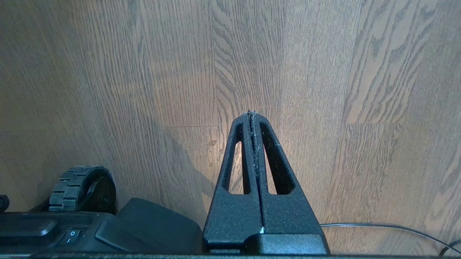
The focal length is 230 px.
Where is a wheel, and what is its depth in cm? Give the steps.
Pixel: (84, 190)
Opposite edges: (53, 187), (115, 189)
Span in the image = √((115 − 53)² + (189 − 187)²) = 62 px
True span ≈ 11.8 cm
Depth = focal length × true span ÷ span in the image = 230 × 11.8 ÷ 62 = 43.8 cm
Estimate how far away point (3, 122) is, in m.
0.484
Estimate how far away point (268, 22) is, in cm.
39.4
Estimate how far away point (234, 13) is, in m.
0.390
